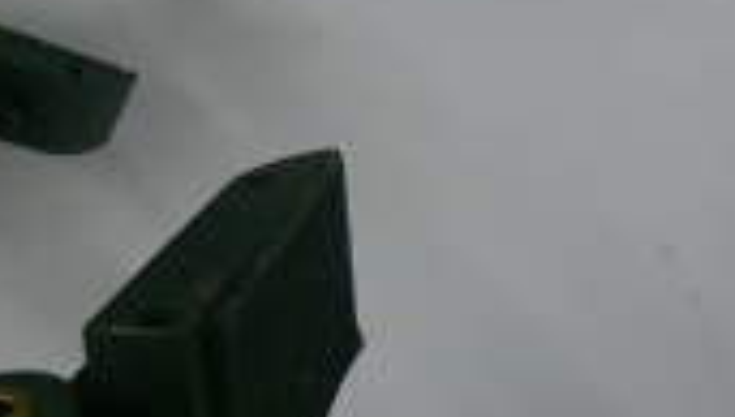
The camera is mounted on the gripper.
How far back from the lens is the spot at (234,341)?
[a] 0.127 m
[b] 0.075 m
[c] 0.044 m
[d] 0.215 m
Answer: [b] 0.075 m
Give me the depth of the spot at (560,75).
[a] 0.168 m
[b] 0.245 m
[c] 0.357 m
Answer: [b] 0.245 m
Check whether the spot at (298,260) lies at a greater depth than the spot at (668,75).
[a] Yes
[b] No
Answer: [b] No
What's the camera depth reading for the spot at (62,307)?
[a] 0.492 m
[b] 0.237 m
Answer: [b] 0.237 m
Looking at this photo, would you say the spot at (436,70) is nearer to the camera than the spot at (707,380)?
[a] Yes
[b] No
Answer: [b] No
Judging from the image, how far is the spot at (668,75) from the spot at (707,380)?
[a] 0.034 m
[b] 0.088 m
[c] 0.054 m
Answer: [b] 0.088 m
